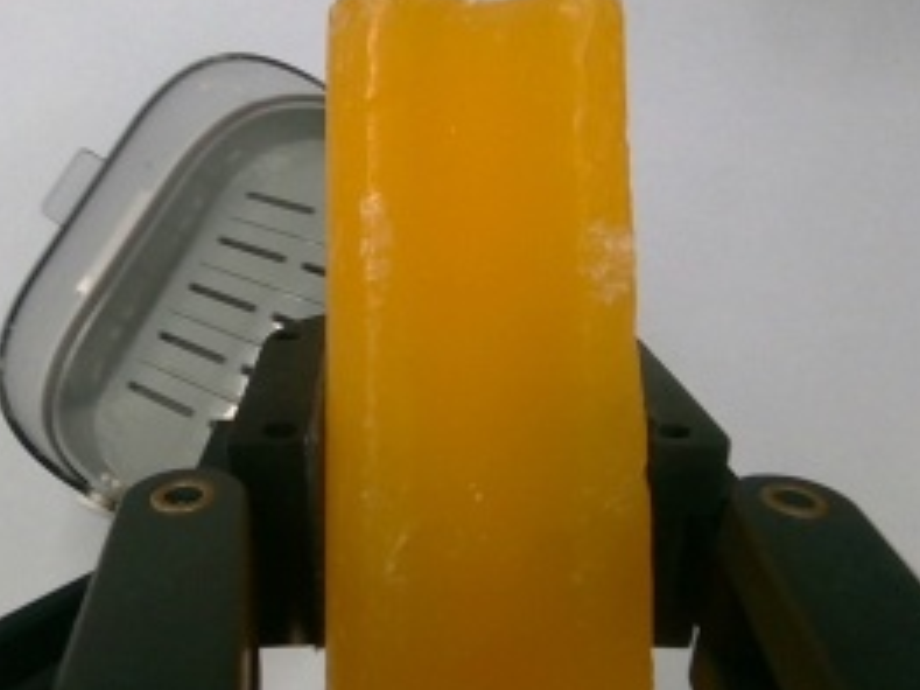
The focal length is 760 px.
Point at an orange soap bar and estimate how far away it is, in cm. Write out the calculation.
Pixel: (491, 558)
Edges: (327, 401), (642, 397)
Apparent size = sqrt((642 - 327)**2 + (401 - 397)**2) = 315 px
Real size ~ 3.3 cm
Distance from the camera = focal length * real size / apparent size = 760 * 3.3 / 315 = 8.0 cm
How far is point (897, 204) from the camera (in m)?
0.241
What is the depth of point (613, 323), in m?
0.080
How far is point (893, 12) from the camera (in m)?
0.261
